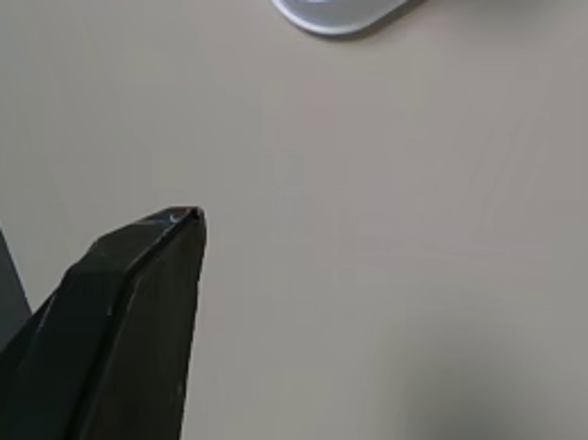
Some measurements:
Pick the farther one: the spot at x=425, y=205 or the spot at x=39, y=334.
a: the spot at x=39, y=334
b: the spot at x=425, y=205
b
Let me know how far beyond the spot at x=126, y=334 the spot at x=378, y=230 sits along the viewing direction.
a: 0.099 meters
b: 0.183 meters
a
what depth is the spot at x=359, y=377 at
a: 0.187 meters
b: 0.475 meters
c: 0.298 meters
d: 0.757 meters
a
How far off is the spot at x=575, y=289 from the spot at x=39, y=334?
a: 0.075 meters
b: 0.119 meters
b
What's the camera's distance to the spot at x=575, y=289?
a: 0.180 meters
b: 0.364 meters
a
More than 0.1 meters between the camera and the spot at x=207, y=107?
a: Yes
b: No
a
